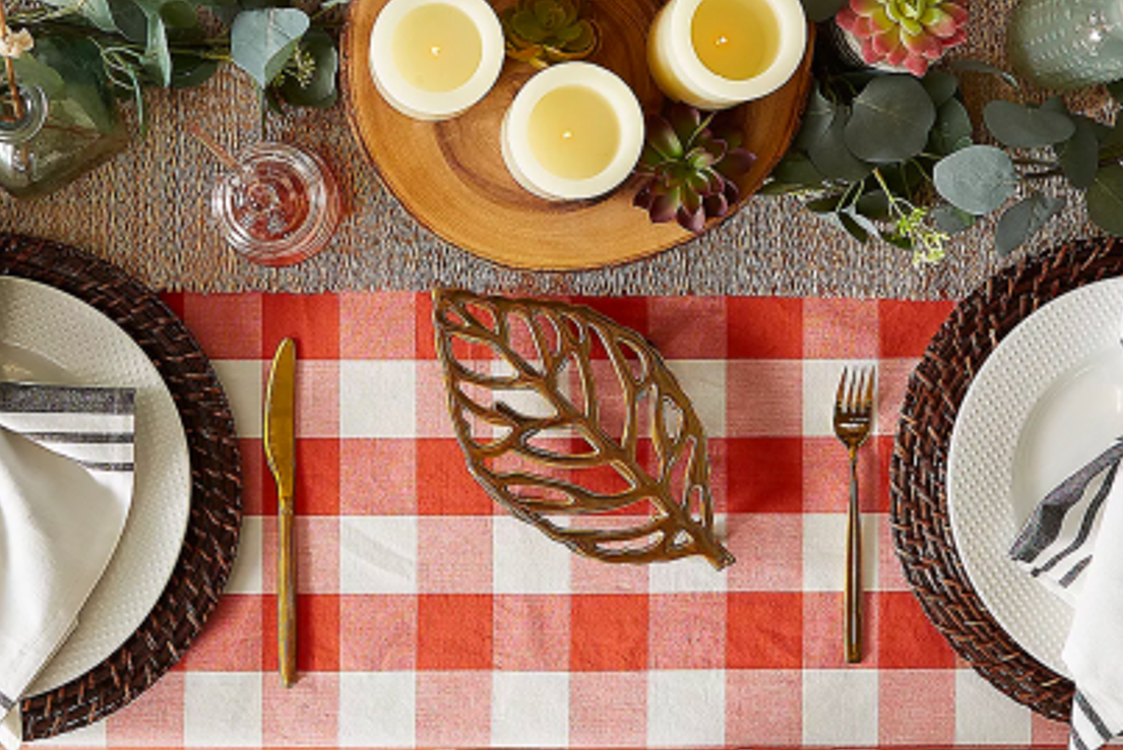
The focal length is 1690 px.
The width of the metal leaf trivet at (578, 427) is 14.7cm.
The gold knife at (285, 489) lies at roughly 115.6cm from the camera.
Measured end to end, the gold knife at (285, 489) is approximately 23.5cm.
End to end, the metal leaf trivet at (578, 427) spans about 27.0cm.
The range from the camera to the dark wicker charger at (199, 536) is 114.5cm.
